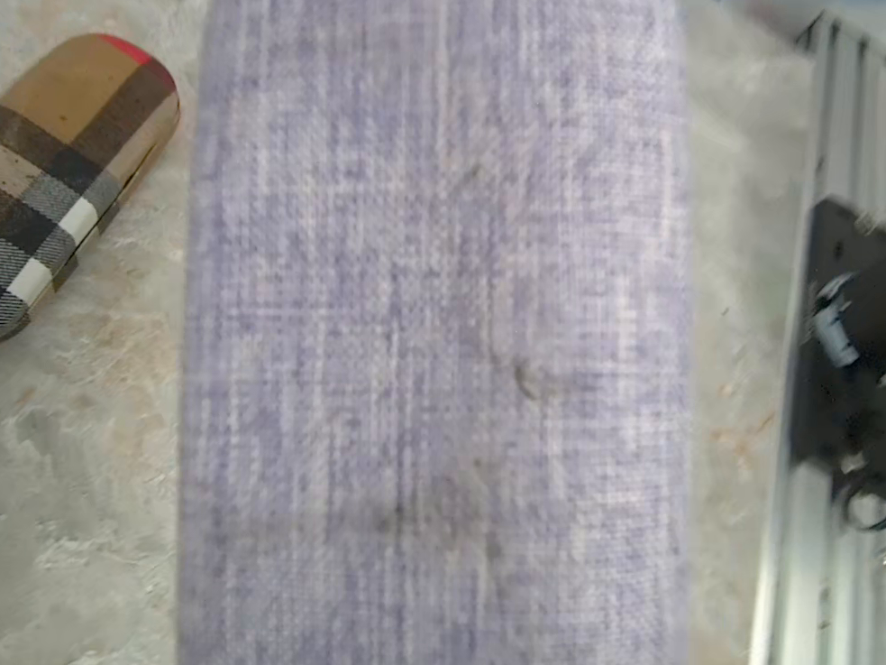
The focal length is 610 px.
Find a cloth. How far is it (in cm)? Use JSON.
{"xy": [433, 441], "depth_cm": 6.4}
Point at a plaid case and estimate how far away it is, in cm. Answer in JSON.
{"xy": [24, 189], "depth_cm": 26.3}
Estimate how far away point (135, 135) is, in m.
0.294
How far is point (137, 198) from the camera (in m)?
0.314
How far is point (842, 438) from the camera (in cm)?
37.3
